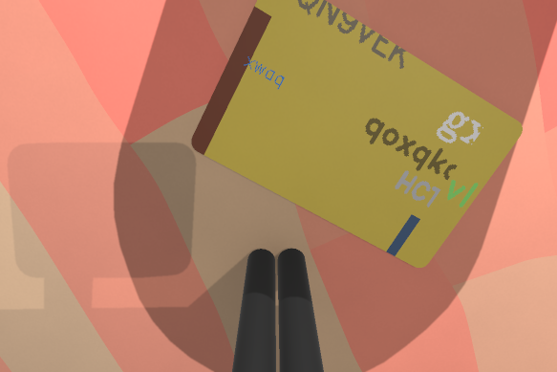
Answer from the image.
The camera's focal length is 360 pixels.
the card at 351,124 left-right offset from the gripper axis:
22 mm to the right
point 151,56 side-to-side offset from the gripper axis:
35 mm to the left
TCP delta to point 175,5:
27 mm to the left, then 76 mm up, then 6 mm forward
